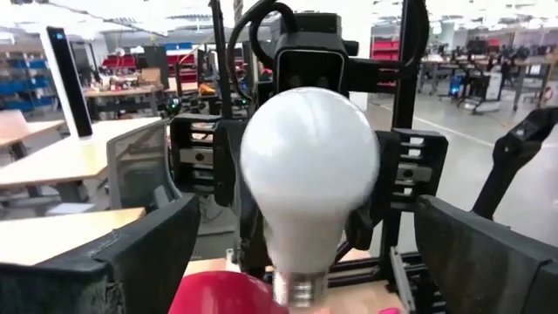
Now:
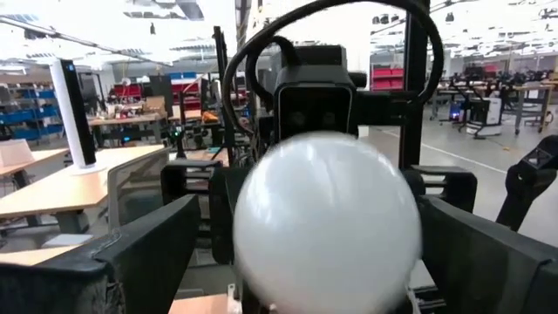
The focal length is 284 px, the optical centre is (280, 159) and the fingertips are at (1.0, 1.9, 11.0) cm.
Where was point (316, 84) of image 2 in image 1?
[312, 49]
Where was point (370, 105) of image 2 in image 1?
[360, 71]
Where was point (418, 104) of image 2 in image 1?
[406, 73]
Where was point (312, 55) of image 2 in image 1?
[310, 22]
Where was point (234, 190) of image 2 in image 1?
[236, 140]
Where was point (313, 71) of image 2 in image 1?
[310, 37]
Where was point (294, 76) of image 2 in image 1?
[292, 41]
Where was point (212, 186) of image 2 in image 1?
[215, 137]
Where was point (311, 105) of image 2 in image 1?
[307, 69]
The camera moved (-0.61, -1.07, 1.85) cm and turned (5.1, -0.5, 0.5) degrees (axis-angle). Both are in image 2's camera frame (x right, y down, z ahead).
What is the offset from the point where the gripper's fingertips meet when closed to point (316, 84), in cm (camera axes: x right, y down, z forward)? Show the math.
In image 1: (312, 49)
Lens distortion: small
With the camera's turn undone = (312, 49) rotated by (-5.1, 0.5, -0.5) degrees = (313, 77)
Parallax in y = 77 - 84 = -7 px, too small to triangulate
Depth ~ 16.0 cm
Right of the camera = (x - centre x) * depth / focal length = (316 - 280) * 16.0 / 284 = 2.0 cm
Down from the camera = (y - centre y) * depth / focal length = (84 - 159) * 16.0 / 284 = -4.2 cm
From the fingertips = (right, down, depth) - fingertips = (2.0, -4.2, 16.0) - (1.0, 1.9, 11.0) = (1.0, -6.1, 5.0) cm
Would the fingertips close on that exact spot? no
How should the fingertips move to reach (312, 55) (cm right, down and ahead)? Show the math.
In image 1: (310, 22)
Lens distortion: small
With the camera's turn undone = (310, 22) rotated by (-5.1, 0.5, -0.5) degrees = (310, 52)
Parallax in y = 52 - 55 = -3 px, too small to triangulate
Depth ~ 18.8 cm
Right of the camera = (x - centre x) * depth / focal length = (312 - 280) * 18.8 / 284 = 2.1 cm
Down from the camera = (y - centre y) * depth / focal length = (55 - 159) * 18.8 / 284 = -6.9 cm
From the fingertips = (right, down, depth) - fingertips = (2.1, -6.9, 18.8) - (1.0, 1.9, 11.0) = (1.1, -8.8, 7.8) cm
Would the fingertips close on that exact spot? no
